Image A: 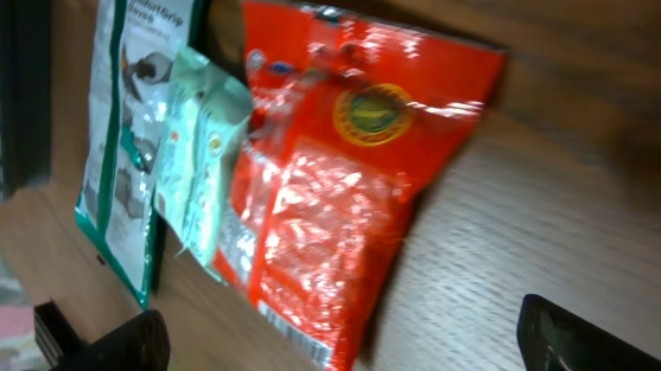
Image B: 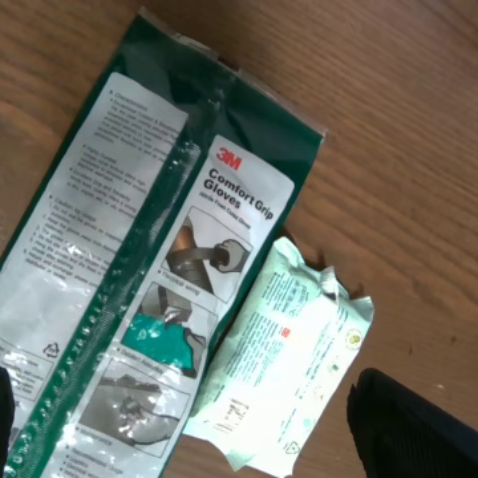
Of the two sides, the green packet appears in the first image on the left.
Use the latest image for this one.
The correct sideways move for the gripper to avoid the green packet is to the right.
